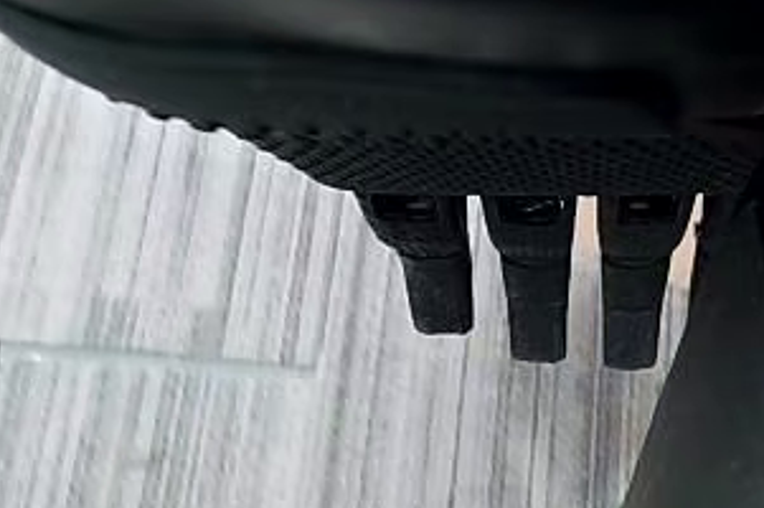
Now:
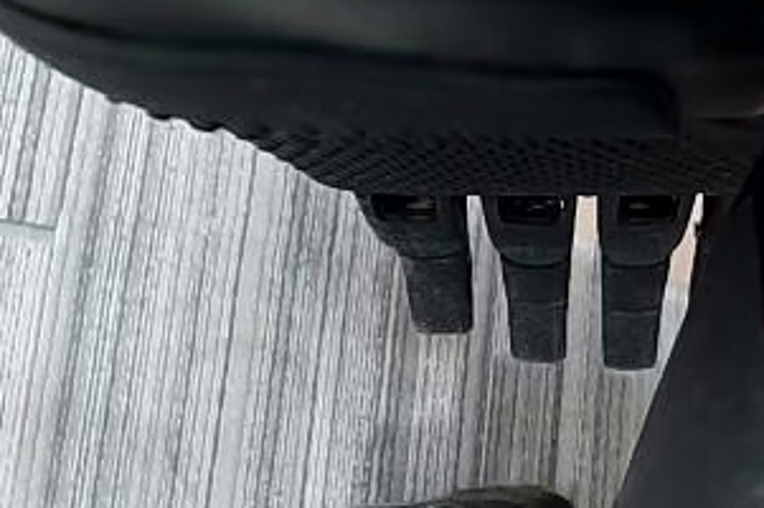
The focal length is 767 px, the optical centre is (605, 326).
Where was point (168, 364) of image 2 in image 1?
[407, 478]
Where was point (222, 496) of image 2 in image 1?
out of view
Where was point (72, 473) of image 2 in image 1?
out of view
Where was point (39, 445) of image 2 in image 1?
out of view
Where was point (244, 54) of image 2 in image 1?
on the gripper
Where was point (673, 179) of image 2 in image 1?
on the gripper
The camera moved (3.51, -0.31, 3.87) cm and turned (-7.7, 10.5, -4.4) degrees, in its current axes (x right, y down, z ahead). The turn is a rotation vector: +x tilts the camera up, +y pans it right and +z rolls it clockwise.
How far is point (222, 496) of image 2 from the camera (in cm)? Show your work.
Same point in image 1: out of view, so can't triangulate
Depth ≈ 56.1 cm
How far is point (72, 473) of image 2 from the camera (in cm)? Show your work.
Same point in image 1: out of view, so can't triangulate
Depth ≈ 53.1 cm
